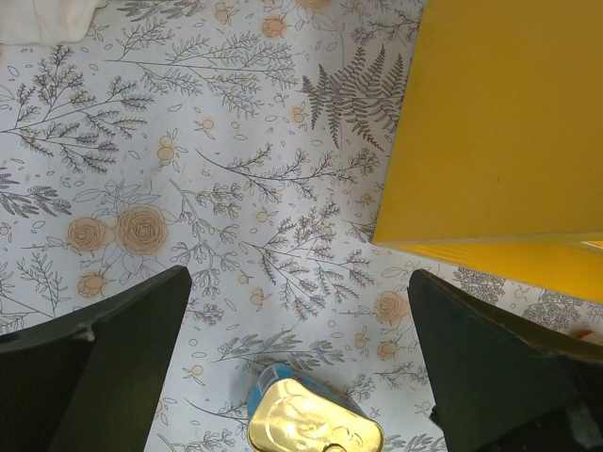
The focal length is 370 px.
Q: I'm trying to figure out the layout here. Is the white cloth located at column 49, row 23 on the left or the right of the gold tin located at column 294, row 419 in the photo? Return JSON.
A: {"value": "left"}
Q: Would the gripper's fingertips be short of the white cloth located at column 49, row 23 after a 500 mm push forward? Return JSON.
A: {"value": false}
